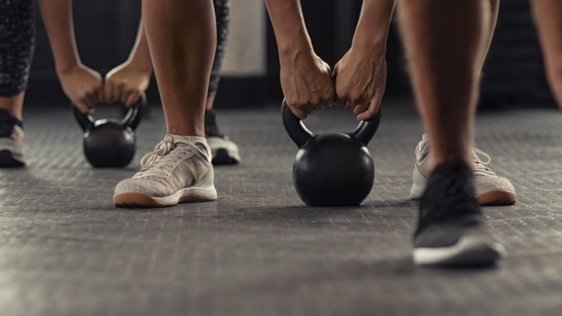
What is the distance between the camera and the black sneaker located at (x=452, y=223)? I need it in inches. 89.1 in
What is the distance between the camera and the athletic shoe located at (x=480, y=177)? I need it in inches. 116.5 in
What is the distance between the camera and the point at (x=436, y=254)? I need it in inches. 87.9 in
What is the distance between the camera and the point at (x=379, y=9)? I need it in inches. 114.8 in
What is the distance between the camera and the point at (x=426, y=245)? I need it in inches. 88.9 in
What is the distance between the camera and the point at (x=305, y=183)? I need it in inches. 114.3 in
